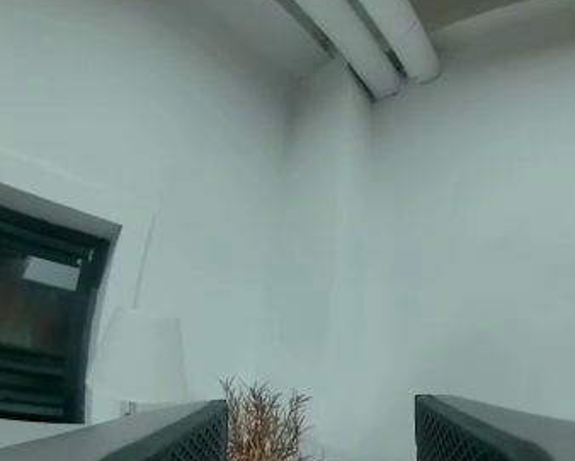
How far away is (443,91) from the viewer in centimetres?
97.9

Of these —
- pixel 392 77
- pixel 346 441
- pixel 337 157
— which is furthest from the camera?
pixel 392 77

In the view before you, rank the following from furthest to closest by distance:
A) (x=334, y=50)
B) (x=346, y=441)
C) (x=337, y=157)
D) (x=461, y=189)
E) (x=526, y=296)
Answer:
(x=334, y=50), (x=337, y=157), (x=461, y=189), (x=346, y=441), (x=526, y=296)

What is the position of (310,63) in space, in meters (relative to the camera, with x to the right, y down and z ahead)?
(0.114, -0.968, 1.372)

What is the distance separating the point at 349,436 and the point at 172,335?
0.706 metres

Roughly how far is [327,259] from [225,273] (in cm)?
38.6

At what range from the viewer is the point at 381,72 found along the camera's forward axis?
3.676 feet

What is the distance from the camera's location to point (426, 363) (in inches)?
26.96

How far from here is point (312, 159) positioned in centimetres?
111.5

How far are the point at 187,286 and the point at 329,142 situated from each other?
804 mm

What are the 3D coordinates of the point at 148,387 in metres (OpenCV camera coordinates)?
(-0.263, 0.279, 0.395)

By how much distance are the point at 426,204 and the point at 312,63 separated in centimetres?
106.7

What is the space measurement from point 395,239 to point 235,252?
62.1cm

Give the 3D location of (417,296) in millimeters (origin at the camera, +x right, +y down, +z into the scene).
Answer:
(445, 222, 788)

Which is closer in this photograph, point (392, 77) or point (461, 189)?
point (461, 189)

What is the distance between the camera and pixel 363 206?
1004 mm

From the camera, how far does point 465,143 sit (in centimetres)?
83.6

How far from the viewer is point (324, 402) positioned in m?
0.683

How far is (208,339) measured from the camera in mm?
849

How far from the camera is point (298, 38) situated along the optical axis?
124.4 centimetres

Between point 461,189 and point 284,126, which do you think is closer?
point 461,189

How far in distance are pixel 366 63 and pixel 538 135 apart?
0.807 m

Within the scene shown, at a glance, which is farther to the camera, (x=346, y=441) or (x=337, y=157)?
(x=337, y=157)
